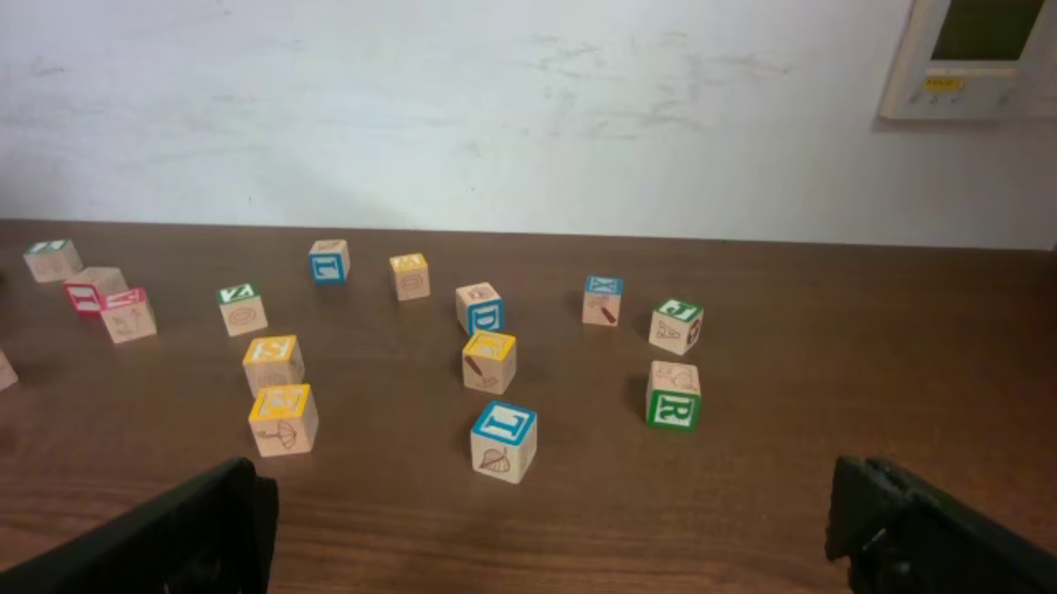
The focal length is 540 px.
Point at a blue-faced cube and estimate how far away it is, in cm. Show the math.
Position in the image: (479, 302)
Opposite edges: (456, 312), (502, 305)
Apparent size = sqrt((502 - 456)^2 + (312 - 305)^2) = 47 px
True size ≈ 3.8 cm
Distance = focal length * true size / apparent size = 540 * 3.8 / 47 = 43.7 cm
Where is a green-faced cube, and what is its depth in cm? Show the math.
Position in the image: (673, 390)
Opposite edges: (669, 428), (679, 363)
Apparent size = sqrt((679 - 669)^2 + (428 - 363)^2) = 66 px
True size ≈ 4.3 cm
Distance = focal length * true size / apparent size = 540 * 4.3 / 66 = 35.2 cm
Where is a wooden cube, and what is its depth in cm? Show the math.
Position in the image: (284, 418)
Opposite edges: (280, 387), (287, 453)
Apparent size = sqrt((287 - 280)^2 + (453 - 387)^2) = 66 px
True size ≈ 4.0 cm
Distance = focal length * true size / apparent size = 540 * 4.0 / 66 = 32.7 cm
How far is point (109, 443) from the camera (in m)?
0.34
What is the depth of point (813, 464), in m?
0.33
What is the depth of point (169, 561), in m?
0.06
